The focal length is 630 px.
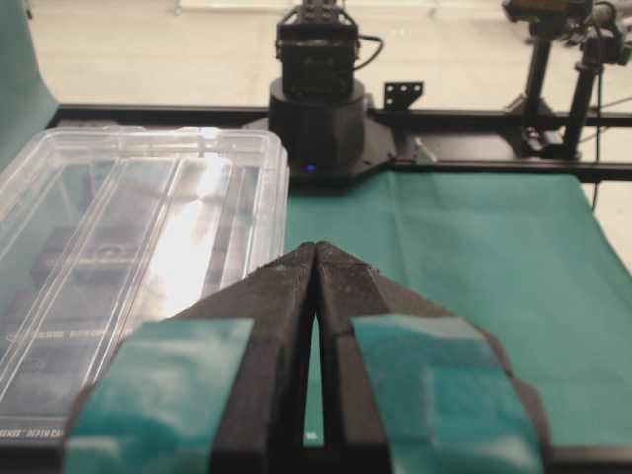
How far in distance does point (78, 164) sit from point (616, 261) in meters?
0.53

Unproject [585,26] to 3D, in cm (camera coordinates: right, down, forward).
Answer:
(31.9, -23.5, 71.1)

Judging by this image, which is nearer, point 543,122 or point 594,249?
point 594,249

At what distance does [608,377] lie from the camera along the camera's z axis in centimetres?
50.8

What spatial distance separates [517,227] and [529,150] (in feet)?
0.64

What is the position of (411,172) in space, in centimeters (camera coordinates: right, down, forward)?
(13.8, -7.9, 81.8)

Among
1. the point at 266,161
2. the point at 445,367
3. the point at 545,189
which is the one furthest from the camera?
the point at 545,189

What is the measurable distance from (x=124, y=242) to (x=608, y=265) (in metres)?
0.48

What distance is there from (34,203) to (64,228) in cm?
3.0

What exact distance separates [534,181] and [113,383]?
2.625ft

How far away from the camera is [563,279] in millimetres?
622

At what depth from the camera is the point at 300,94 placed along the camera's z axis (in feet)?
2.47

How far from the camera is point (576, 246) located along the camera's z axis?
2.215 feet

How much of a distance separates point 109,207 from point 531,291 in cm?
39.7

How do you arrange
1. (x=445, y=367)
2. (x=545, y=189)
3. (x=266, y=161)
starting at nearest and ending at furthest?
(x=445, y=367), (x=266, y=161), (x=545, y=189)

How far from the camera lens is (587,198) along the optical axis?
2.504 feet

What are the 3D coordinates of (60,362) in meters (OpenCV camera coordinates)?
(-0.140, 0.075, 0.359)

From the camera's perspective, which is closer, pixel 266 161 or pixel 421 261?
pixel 266 161

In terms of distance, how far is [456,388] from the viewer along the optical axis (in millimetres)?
74

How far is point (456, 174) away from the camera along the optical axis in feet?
2.67

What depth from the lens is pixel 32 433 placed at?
1.039 ft

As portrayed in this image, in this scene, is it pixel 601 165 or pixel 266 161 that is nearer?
pixel 266 161

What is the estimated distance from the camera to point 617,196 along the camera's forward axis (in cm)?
79.0
